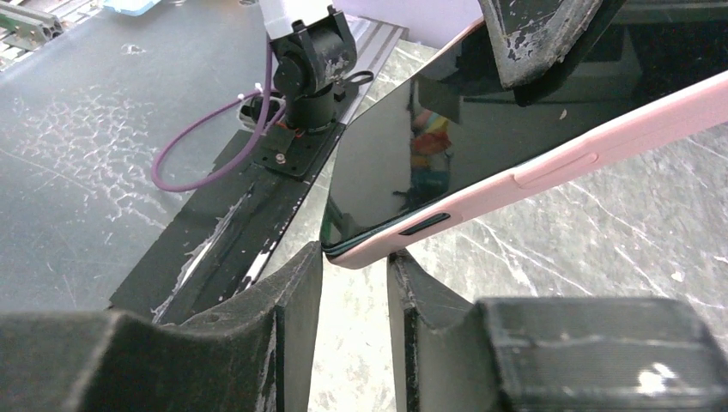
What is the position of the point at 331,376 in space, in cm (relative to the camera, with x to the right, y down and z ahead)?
(-3.5, 15.5, 33.3)

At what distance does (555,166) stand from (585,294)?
380 millimetres

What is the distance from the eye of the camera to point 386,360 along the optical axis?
345mm

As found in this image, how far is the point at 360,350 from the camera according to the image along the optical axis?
0.348 meters

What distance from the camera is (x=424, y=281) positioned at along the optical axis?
10.1 cm

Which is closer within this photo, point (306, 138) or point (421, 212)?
point (421, 212)

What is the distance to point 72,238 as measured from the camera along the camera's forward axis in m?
0.392

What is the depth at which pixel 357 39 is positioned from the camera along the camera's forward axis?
25.40 inches

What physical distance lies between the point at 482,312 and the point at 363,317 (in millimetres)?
346

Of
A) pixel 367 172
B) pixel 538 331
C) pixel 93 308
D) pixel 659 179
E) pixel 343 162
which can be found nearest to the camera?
pixel 538 331

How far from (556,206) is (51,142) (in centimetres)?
64.3

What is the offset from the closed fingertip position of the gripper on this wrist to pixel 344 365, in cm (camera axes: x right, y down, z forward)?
(-1.8, 12.9, 19.1)

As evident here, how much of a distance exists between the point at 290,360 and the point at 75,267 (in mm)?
402

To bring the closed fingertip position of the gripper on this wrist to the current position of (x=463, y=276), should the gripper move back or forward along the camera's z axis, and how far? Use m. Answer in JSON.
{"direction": "forward", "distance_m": 0.251}

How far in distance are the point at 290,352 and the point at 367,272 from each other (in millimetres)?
312

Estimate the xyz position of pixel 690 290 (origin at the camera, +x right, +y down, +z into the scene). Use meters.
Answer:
(0.355, 0.096, 0.409)

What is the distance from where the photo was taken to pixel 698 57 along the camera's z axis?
70 millimetres

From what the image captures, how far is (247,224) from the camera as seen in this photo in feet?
1.368

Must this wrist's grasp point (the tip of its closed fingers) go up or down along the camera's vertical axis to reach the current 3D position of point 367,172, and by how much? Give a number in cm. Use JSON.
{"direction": "up", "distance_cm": 3.1}

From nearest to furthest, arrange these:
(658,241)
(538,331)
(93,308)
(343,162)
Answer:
(538,331)
(343,162)
(93,308)
(658,241)

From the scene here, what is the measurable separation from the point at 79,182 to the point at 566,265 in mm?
571

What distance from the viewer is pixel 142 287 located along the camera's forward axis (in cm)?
36.4

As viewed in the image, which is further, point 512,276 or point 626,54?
point 512,276

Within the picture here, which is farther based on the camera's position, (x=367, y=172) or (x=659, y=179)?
(x=659, y=179)

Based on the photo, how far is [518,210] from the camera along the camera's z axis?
18.01 inches

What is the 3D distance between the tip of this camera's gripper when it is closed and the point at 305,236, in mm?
275

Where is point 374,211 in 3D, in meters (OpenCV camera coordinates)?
(0.001, 0.003, 0.130)
